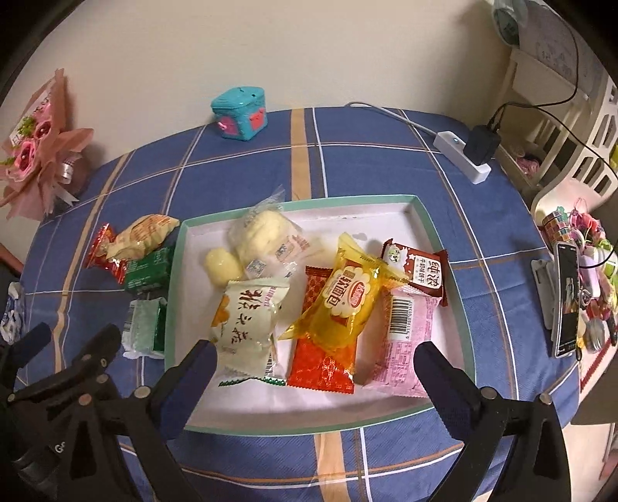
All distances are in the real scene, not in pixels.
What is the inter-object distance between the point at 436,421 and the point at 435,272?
15.5 cm

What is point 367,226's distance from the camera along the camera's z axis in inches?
10.84

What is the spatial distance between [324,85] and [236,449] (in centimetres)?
59.1

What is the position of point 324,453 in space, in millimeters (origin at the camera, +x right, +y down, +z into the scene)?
(10, 167, 172)

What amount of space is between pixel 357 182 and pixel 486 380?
301 mm

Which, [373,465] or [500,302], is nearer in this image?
[373,465]

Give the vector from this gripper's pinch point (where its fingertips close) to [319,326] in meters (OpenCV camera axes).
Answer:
(0.004, 0.004, 0.047)

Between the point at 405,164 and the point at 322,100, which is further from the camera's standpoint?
the point at 322,100

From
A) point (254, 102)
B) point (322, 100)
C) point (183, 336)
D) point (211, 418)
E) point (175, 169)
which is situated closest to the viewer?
point (211, 418)

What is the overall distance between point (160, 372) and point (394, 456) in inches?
10.02

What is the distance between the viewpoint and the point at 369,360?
0.21m

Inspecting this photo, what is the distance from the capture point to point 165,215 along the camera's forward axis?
0.29m

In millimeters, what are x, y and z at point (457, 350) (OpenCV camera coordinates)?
(147, 79, 199)

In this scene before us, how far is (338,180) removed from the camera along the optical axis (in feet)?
1.02

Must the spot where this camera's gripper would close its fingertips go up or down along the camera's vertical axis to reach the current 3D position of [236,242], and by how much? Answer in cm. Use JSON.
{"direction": "up", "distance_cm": 6.6}

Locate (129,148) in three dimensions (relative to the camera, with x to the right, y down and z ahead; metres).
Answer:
(-0.455, -0.307, 0.397)

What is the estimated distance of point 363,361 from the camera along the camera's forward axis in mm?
210

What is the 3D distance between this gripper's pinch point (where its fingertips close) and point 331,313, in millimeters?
46

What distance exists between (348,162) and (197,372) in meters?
0.33

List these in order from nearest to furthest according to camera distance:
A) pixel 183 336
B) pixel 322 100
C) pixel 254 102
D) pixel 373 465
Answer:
pixel 373 465, pixel 183 336, pixel 254 102, pixel 322 100

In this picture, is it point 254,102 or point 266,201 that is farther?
point 254,102

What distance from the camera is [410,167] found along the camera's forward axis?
0.33 metres

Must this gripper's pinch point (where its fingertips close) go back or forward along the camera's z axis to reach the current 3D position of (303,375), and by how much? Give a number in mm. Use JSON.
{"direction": "forward", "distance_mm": 69}

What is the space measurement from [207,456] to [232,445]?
0.107 feet

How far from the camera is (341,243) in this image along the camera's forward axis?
0.702 feet

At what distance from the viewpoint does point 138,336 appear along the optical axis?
19.5cm

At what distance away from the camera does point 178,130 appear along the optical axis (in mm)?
404
